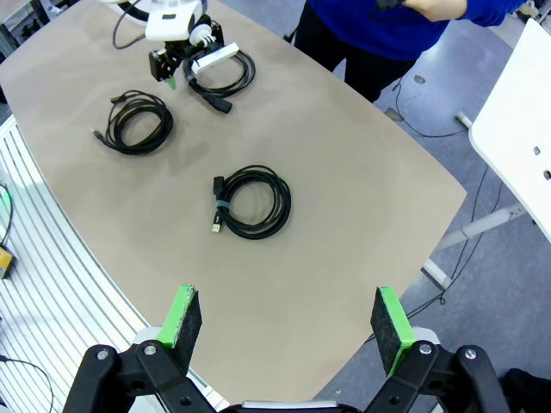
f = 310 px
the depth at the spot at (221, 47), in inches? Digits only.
17.7
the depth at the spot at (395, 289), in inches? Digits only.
19.9
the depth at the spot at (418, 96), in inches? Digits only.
69.9
